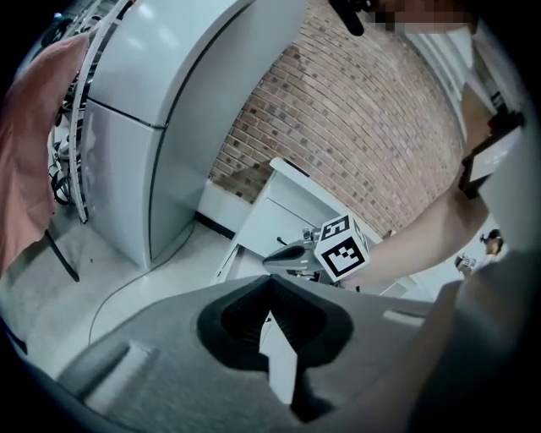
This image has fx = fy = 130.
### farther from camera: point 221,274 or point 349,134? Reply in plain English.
I think point 349,134.

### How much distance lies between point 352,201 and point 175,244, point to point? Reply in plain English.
About 130.7 centimeters, straight-line.

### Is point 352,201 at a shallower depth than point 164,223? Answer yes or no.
No

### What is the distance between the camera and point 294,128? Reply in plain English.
Roughly 69.6 centimeters.

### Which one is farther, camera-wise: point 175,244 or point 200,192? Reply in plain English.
I think point 200,192.

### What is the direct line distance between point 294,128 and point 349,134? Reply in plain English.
Best guess: 37.0 centimeters.

